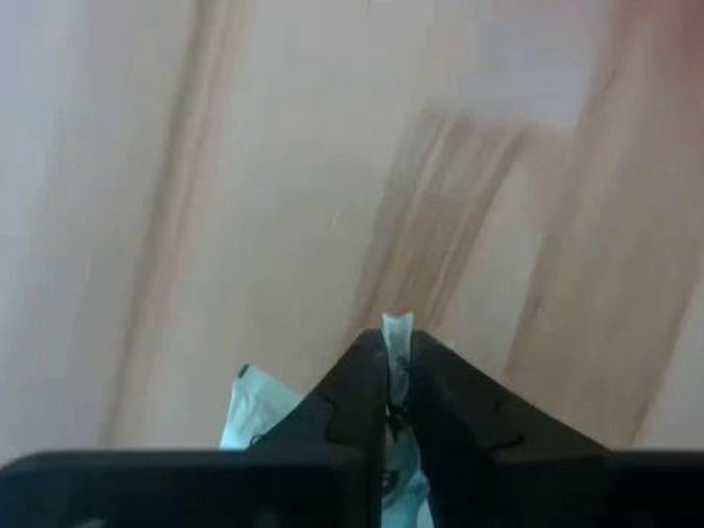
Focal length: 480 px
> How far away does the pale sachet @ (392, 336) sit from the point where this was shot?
10.4 cm or so.
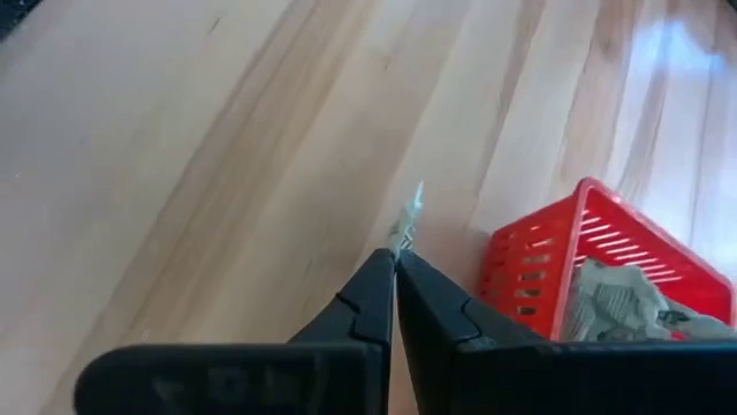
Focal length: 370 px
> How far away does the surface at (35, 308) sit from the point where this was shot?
11.1 cm or so.
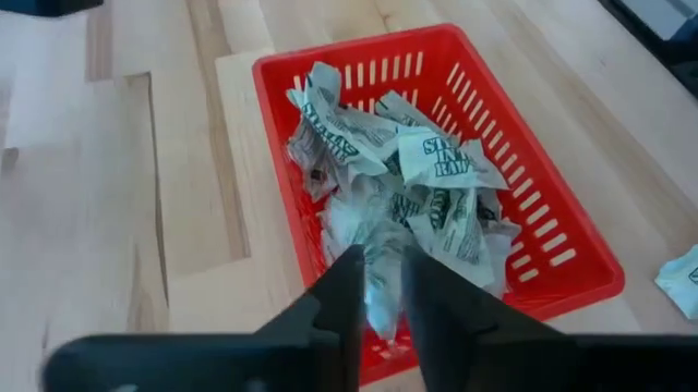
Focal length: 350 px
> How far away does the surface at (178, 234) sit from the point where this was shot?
19.2 cm or so.
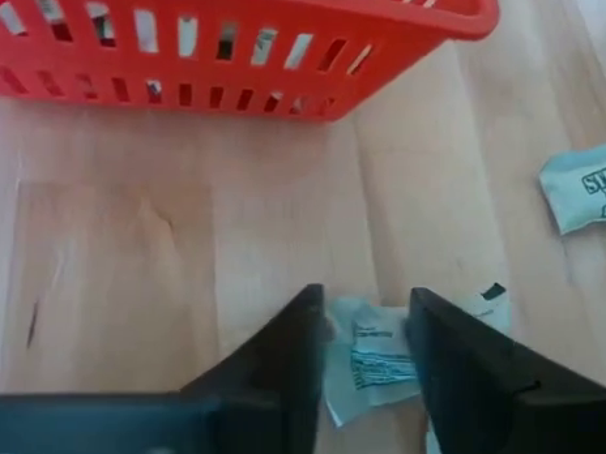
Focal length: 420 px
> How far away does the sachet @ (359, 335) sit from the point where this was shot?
9.9 cm or so.
